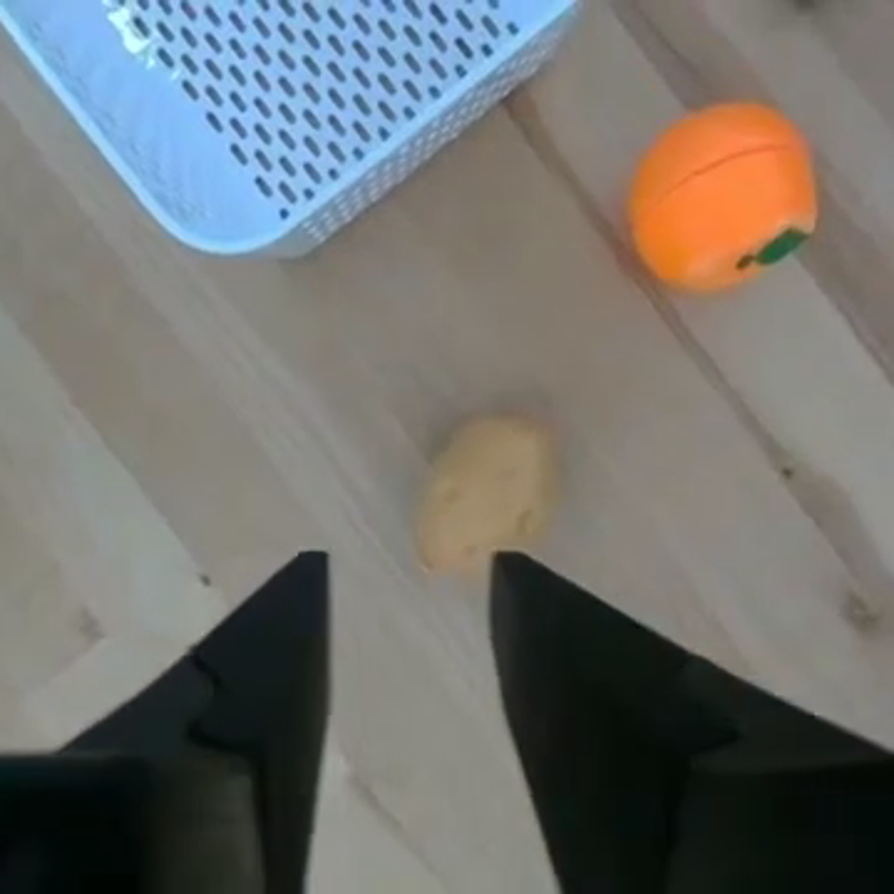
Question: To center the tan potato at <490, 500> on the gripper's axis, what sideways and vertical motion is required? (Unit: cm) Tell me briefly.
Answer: Go 3.8 cm right and 4.9 cm down.

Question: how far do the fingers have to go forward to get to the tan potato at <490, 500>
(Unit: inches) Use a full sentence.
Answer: The tan potato at <490, 500> lies ahead of the gripper tips, along the gripper axis, by 5.8 in.

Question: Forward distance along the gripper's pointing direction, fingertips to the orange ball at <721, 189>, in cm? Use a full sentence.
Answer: Ignoring sideways offset, the orange ball at <721, 189> is ahead of the fingertips along the tool axis by 14.6 cm.

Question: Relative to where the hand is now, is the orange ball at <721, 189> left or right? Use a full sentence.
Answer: Relative to the gripper, the orange ball at <721, 189> is on the right.

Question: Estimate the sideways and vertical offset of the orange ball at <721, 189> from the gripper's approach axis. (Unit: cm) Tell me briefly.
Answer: The gripper should go 9.8 cm right and 4.9 cm up.

